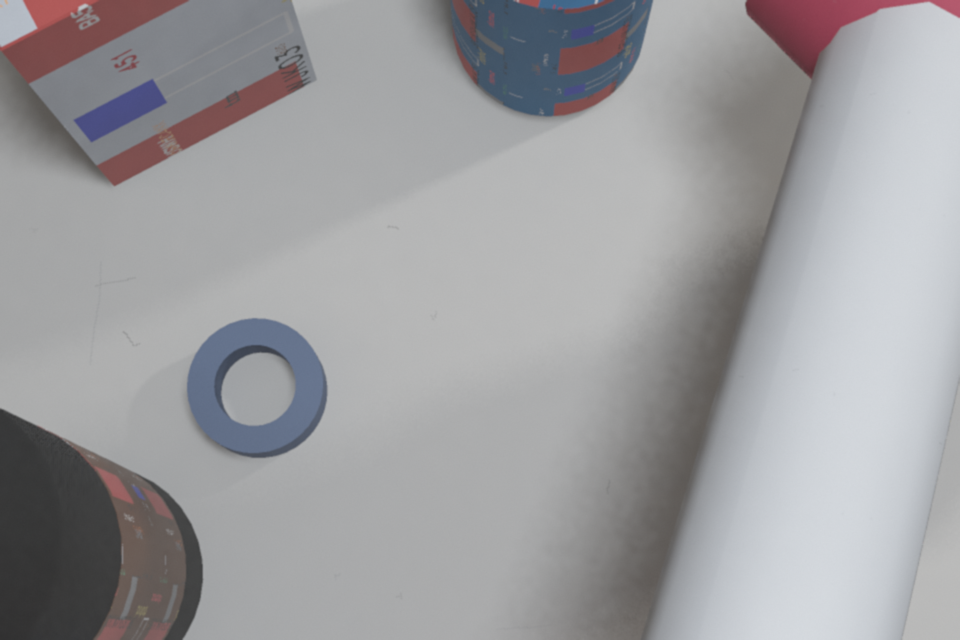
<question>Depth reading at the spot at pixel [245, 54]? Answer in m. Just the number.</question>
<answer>0.674</answer>
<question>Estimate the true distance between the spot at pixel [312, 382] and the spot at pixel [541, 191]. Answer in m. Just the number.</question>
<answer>0.124</answer>
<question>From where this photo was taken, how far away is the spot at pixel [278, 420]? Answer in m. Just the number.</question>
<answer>0.696</answer>
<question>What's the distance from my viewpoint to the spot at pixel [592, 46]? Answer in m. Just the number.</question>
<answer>0.653</answer>
